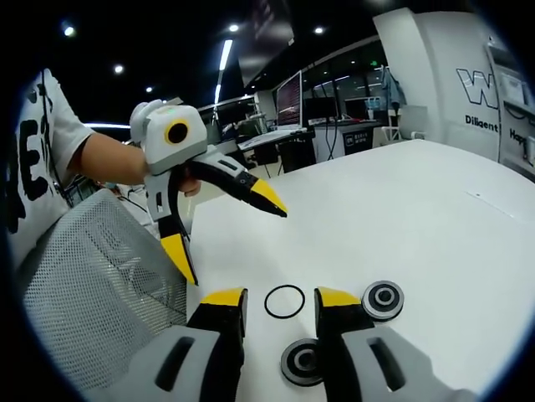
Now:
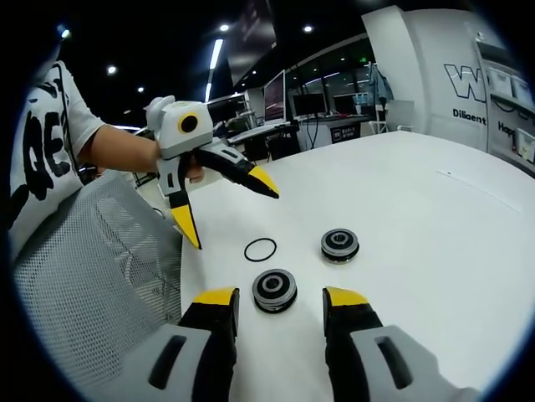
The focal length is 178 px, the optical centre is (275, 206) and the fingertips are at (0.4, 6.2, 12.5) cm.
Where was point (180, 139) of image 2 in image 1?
[168, 151]
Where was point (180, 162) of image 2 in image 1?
[170, 178]
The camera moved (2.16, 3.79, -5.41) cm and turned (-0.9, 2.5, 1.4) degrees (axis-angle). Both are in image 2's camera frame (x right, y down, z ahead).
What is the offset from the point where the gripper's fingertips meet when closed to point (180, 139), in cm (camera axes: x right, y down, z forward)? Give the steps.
Same point in image 1: (168, 151)
Lens distortion: too large to triangulate
Depth by eye ~ 18.2 cm
Right of the camera ~ -11.5 cm
Down from the camera ~ -8.2 cm
Offset = (right, down, depth) - fingertips = (-11.5, -8.2, 18.2) - (0.4, 6.2, 12.5) = (-11.9, -14.4, 5.7) cm
Between the fingers? no
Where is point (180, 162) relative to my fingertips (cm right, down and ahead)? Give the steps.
Same point in image 1: (170, 178)
Lens distortion: too large to triangulate
Depth by eye ~ 20.0 cm
Right of the camera ~ -12.2 cm
Down from the camera ~ -5.6 cm
Offset = (right, down, depth) - fingertips = (-12.2, -5.6, 20.0) - (0.4, 6.2, 12.5) = (-12.6, -11.8, 7.5) cm
Between the fingers? no
